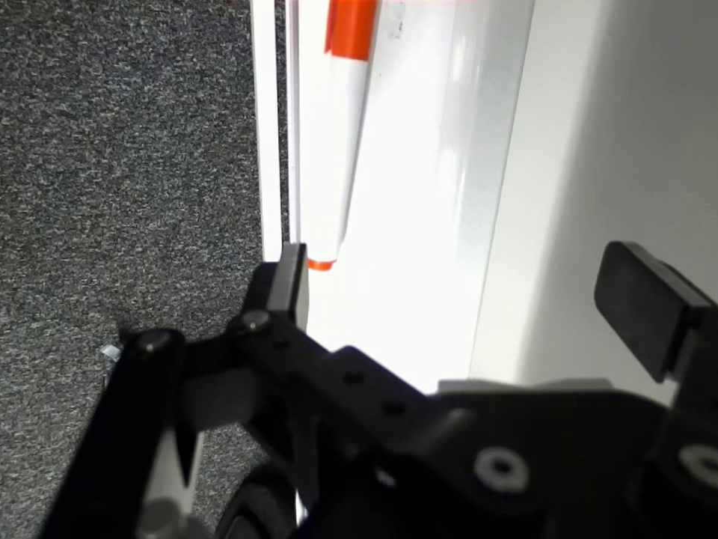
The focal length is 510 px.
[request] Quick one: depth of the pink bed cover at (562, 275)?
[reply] Not in frame
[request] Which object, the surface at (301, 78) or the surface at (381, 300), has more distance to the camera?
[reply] The surface at (381, 300)
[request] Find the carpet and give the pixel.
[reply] (78, 165)
